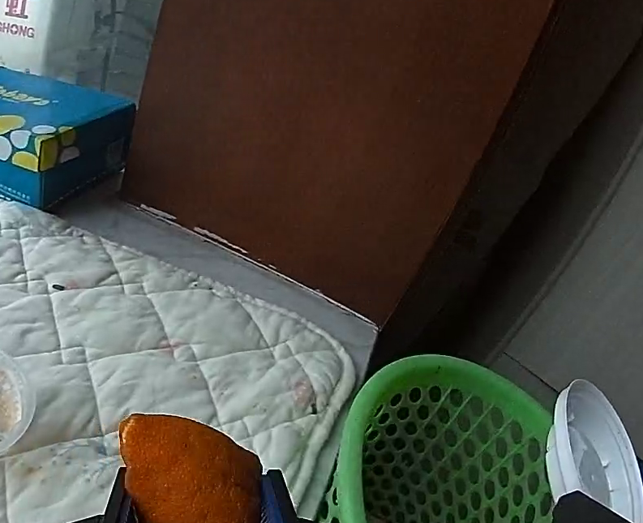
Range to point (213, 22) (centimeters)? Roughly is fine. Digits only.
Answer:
40
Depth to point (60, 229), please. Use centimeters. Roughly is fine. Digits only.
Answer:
41
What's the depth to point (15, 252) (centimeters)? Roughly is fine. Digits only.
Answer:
36
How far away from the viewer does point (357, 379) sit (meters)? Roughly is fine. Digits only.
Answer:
0.41
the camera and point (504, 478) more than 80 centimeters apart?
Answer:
no
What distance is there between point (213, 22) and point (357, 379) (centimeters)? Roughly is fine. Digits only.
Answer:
33
